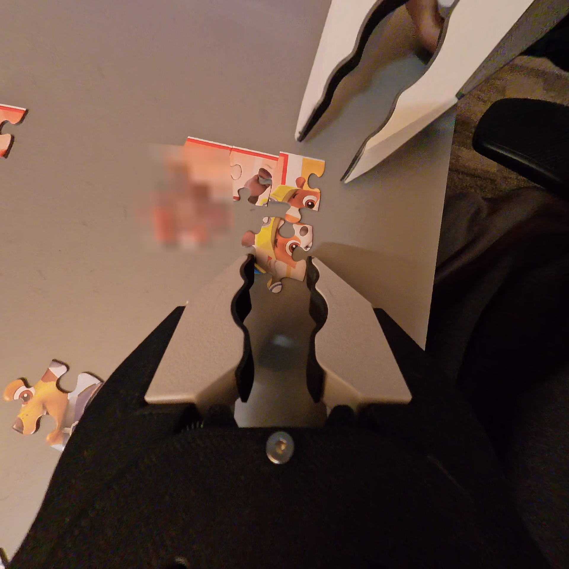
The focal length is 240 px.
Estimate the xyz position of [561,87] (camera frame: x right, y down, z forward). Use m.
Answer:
(1.254, -0.889, 1.080)

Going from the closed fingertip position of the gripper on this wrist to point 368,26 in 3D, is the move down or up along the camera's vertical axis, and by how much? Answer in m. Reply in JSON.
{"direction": "up", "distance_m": 0.114}

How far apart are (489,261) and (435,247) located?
0.096 meters

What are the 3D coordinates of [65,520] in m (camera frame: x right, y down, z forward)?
(-0.040, 0.043, 0.043)

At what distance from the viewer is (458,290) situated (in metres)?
0.202

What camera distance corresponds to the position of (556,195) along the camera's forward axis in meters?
0.251

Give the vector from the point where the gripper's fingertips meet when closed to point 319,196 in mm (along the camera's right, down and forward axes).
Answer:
(24, -46, 11)

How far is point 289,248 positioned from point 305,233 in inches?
0.59

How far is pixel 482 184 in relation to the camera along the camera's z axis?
3.194ft

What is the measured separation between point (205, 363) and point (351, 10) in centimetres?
17.1

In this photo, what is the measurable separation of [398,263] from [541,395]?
0.097 meters

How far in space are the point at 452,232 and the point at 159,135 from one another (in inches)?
10.89

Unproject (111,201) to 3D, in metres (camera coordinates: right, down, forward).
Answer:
(-0.114, -0.054, 0.157)

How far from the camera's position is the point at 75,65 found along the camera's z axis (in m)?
0.173

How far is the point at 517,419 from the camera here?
0.125 meters

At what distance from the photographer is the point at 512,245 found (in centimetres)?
21.6

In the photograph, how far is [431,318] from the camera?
0.636 feet

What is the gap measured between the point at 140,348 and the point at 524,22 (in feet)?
0.642

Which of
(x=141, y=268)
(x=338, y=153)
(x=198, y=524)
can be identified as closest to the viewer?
(x=198, y=524)

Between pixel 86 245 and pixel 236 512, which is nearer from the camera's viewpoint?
pixel 236 512

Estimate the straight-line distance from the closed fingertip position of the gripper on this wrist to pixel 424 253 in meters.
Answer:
0.094

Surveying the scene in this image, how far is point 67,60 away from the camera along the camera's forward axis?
173 millimetres

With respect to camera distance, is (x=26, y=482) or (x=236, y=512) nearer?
(x=236, y=512)

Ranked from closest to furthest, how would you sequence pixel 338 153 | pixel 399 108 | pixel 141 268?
pixel 399 108, pixel 141 268, pixel 338 153

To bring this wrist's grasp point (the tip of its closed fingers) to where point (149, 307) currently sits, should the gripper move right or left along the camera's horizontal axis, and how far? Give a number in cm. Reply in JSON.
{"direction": "left", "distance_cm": 8.2}

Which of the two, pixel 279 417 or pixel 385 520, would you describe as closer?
pixel 385 520

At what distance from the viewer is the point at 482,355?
6.28 inches
